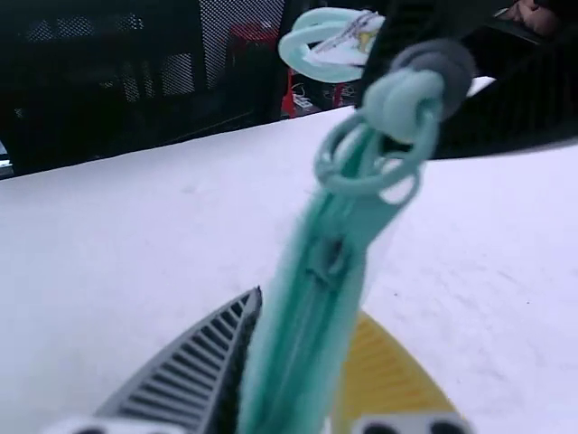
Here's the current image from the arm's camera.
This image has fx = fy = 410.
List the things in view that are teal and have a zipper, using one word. Pouch
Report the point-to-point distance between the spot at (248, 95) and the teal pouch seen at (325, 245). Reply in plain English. About 24.5 inches, straight-line.
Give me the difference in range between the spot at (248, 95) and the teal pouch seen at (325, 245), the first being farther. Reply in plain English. About 22.9 inches.
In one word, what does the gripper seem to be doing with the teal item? Grasping
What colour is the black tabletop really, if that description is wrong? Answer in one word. White
